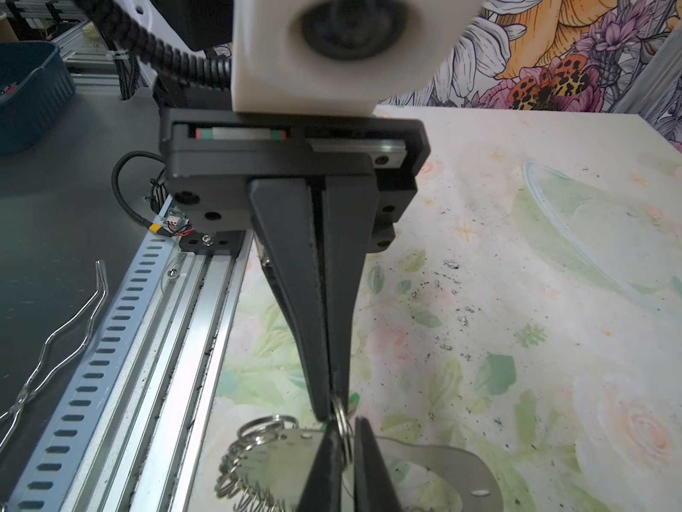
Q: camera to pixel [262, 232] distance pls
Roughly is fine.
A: 4 inches
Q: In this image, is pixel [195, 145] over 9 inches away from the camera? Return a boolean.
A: false
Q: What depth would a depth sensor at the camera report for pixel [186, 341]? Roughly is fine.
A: 11 inches
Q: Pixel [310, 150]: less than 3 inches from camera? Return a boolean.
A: false
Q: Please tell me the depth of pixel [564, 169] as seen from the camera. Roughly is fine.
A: 18 inches
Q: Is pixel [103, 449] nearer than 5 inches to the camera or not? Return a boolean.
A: false
